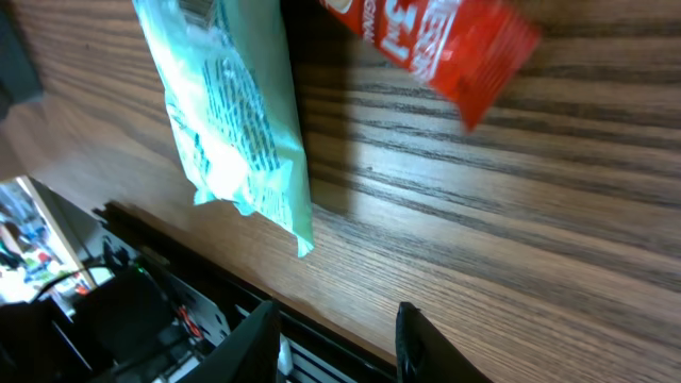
Estimate the distance between the camera and the teal packet at 235,117.
(A) 0.5 inches
(B) 2.3 inches
(C) 4.8 inches
(D) 1.1 inches
(C) 4.8 inches
The spot at pixel 19,71 and the spot at pixel 621,350: which one is nearer to the camera?
(A) the spot at pixel 19,71
(B) the spot at pixel 621,350
(B) the spot at pixel 621,350
The spot at pixel 365,48 is how far from the camera?
(A) 7.6 inches
(B) 13.1 inches
(C) 2.5 inches
(D) 4.4 inches
(D) 4.4 inches
Is the spot at pixel 62,237 or the spot at pixel 365,309 the nearer one?
(A) the spot at pixel 365,309
(B) the spot at pixel 62,237
(A) the spot at pixel 365,309
How much distance separates the camera from the spot at pixel 462,68?
(A) 1.9 inches
(B) 6.2 inches
(C) 3.4 inches
(D) 11.2 inches
(C) 3.4 inches
Give me the range from the camera to the spot at pixel 415,304.
(A) 10.6 inches
(B) 6.1 inches
(C) 18.3 inches
(B) 6.1 inches
distance the spot at pixel 462,68 and the spot at pixel 415,304
(A) 4.2 inches
(B) 1.1 inches
(C) 2.2 inches
(A) 4.2 inches
